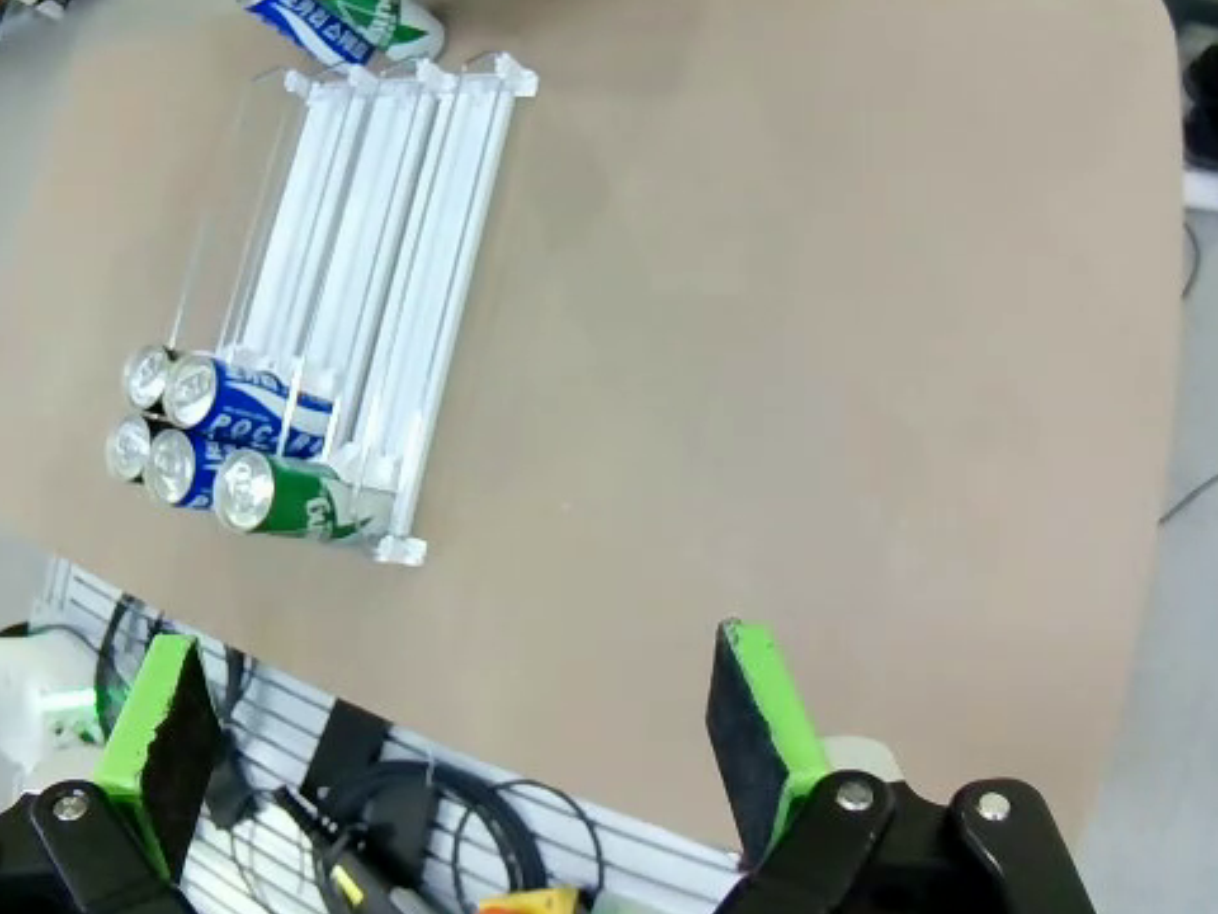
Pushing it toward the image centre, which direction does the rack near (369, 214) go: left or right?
right
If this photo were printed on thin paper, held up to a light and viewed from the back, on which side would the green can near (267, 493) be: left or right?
right
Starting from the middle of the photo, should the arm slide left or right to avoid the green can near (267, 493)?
right
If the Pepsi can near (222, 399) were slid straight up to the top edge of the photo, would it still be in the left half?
yes
